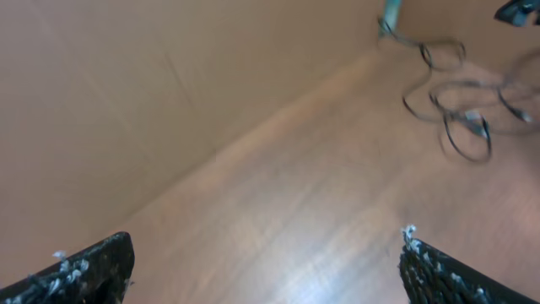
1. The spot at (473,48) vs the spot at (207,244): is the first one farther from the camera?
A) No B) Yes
B) Yes
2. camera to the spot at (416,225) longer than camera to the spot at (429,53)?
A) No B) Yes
A) No
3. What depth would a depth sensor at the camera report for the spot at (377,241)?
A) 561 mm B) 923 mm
A) 561 mm
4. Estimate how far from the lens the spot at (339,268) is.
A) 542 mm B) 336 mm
A) 542 mm
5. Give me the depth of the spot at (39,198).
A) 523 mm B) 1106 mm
A) 523 mm
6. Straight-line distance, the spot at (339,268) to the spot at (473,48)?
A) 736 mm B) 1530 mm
A) 736 mm
